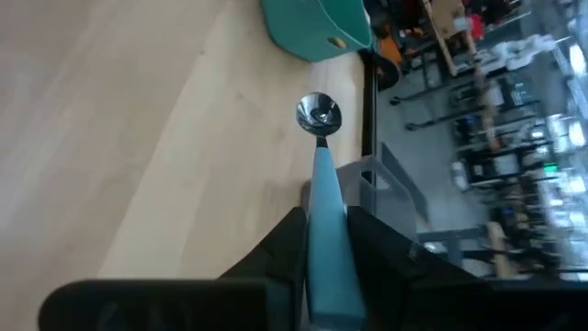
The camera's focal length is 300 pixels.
1. What depth does the camera see pixel (205, 258) at? Tell me briefly.
Roughly 22.1 centimeters.
2. Let me know how far beyond pixel (277, 157) pixel (462, 217) sits along the viewing direction. Tell me briefly.
by 454.7 centimeters
3. What depth does the camera see pixel (37, 189) at? Tell me briefly.
I'd estimate 15.2 centimeters.
4. Pixel (497, 218) and pixel (56, 272): which of them is farther from the lens? Tell me briefly.
Pixel (497, 218) lies farther out.
5. how far away is pixel (37, 189) from pixel (514, 265)
Tell me briefly.
About 292.6 centimeters, straight-line.
